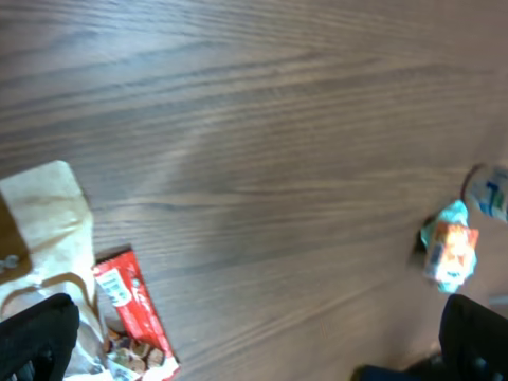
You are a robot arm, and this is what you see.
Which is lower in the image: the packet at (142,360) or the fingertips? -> The packet at (142,360).
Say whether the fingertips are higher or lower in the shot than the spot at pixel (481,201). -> Lower.
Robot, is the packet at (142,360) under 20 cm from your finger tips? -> No.
